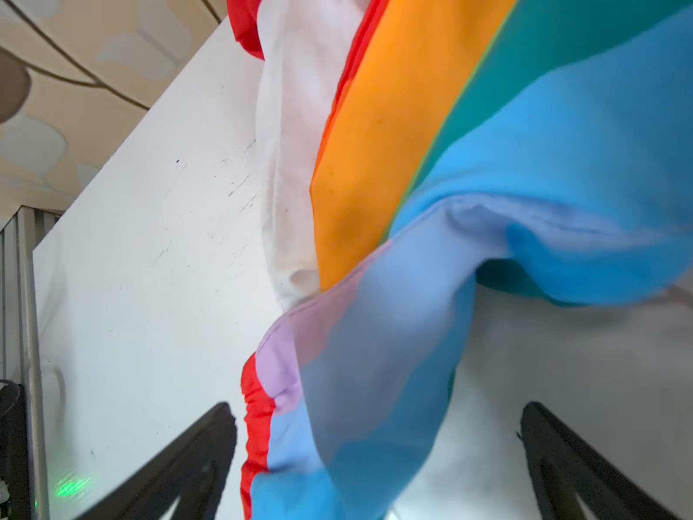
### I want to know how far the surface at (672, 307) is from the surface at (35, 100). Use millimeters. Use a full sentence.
In the real scene, the surface at (672, 307) and the surface at (35, 100) are separated by 538 mm, point to point.

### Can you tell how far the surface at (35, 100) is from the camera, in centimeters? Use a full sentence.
Along the camera's viewing axis, the surface at (35, 100) is 33.8 cm out.

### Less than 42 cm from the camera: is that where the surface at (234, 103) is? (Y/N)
Y

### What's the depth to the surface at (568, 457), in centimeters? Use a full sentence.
The surface at (568, 457) has a depth from the camera of 7.5 cm.

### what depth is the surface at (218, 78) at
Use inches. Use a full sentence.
The distance between the lens and the surface at (218, 78) is 10.0 in.

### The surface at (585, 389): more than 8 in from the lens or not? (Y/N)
N

